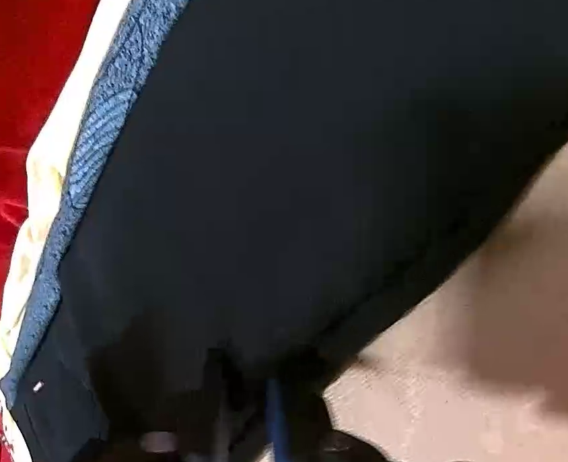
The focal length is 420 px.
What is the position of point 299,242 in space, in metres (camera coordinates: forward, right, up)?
(0.155, 0.006, -0.004)

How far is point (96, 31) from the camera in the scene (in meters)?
0.24

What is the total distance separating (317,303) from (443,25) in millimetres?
107

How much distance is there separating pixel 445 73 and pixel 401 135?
0.03 metres

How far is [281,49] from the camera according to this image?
0.15 meters

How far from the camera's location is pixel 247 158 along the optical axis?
0.554ft

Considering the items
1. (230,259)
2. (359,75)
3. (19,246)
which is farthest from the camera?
(19,246)

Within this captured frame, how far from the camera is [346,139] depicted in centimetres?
14.1

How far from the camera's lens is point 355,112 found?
0.453 ft

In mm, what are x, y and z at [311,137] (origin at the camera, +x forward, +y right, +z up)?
(150, 11, 35)

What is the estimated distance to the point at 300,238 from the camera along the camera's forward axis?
0.506ft

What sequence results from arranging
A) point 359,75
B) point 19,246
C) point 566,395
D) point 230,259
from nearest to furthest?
point 566,395
point 359,75
point 230,259
point 19,246

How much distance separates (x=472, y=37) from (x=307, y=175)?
78 mm

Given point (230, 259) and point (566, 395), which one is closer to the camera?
point (566, 395)

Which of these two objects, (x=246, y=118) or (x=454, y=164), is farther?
(x=246, y=118)

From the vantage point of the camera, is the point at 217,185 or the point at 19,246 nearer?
the point at 217,185

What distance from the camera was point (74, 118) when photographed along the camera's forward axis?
10.77 inches

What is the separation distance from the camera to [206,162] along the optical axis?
182 mm

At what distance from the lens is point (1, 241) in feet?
1.19

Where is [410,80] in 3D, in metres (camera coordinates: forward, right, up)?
(0.125, 0.042, 0.049)

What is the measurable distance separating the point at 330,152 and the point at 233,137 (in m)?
0.05

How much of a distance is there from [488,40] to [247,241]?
121 mm

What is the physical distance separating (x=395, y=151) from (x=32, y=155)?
0.31 m
